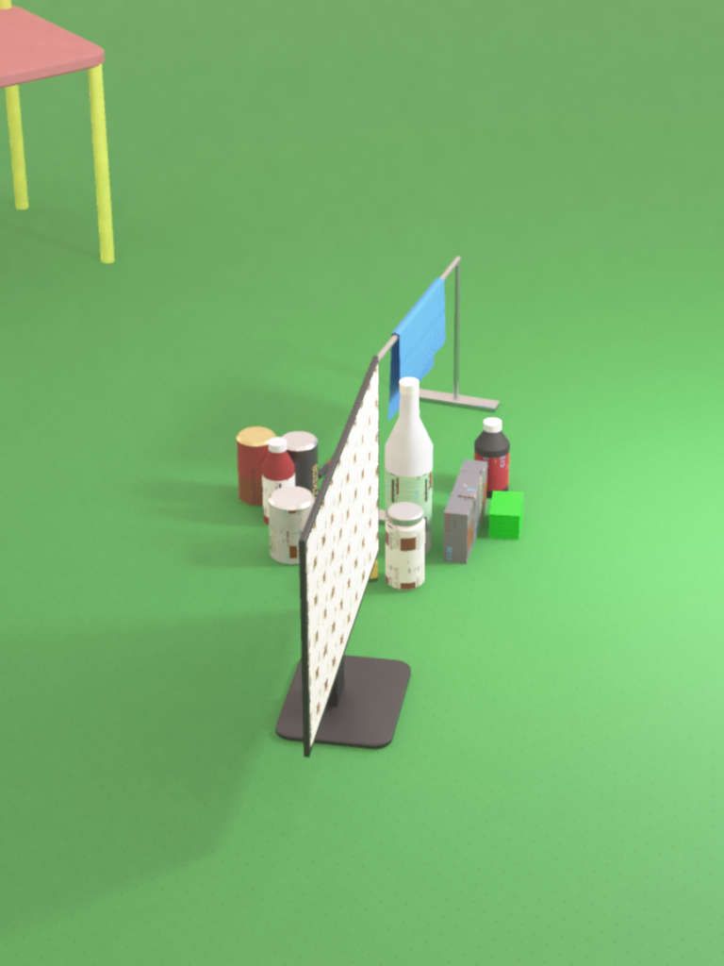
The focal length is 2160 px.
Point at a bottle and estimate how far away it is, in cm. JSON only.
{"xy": [494, 456], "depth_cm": 365.9}
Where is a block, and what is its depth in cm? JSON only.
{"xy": [505, 515], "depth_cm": 355.7}
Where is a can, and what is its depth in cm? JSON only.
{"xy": [287, 522], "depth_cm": 346.7}
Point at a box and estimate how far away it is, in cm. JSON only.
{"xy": [465, 511], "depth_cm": 347.4}
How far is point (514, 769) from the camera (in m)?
3.026
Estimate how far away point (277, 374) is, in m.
4.126
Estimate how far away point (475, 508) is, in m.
3.544
